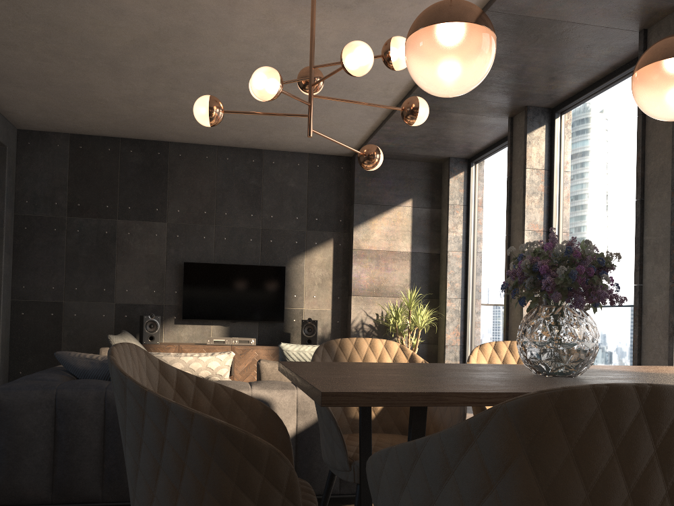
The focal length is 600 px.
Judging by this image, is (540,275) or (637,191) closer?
(540,275)

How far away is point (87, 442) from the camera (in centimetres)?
249

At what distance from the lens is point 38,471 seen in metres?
2.44

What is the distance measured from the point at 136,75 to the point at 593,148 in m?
4.12

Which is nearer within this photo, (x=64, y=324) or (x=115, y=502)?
(x=115, y=502)

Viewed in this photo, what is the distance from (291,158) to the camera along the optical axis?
7876 mm

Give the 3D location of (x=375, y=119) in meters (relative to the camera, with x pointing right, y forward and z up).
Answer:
(0.41, 6.55, 1.43)

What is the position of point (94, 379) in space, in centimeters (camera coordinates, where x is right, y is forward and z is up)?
(-112, 269, -58)

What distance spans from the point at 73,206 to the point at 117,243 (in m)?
0.66

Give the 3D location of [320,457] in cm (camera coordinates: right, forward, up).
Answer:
(-8, 269, -95)

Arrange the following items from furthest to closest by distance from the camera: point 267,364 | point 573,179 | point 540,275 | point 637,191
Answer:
point 573,179, point 637,191, point 267,364, point 540,275

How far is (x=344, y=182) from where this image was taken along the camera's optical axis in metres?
7.99

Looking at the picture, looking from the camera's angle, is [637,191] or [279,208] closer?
[637,191]

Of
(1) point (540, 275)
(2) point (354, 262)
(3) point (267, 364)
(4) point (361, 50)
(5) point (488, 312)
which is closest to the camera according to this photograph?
(1) point (540, 275)

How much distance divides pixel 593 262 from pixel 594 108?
4236mm

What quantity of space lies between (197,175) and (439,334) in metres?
3.73

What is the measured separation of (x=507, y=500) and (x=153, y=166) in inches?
288

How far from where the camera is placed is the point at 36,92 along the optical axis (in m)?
6.05

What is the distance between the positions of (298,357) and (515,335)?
3.42 m

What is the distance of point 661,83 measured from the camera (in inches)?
67.2

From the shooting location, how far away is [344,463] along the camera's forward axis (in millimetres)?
1855

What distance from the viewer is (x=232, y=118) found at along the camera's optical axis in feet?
21.8

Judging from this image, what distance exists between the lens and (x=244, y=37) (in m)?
4.77
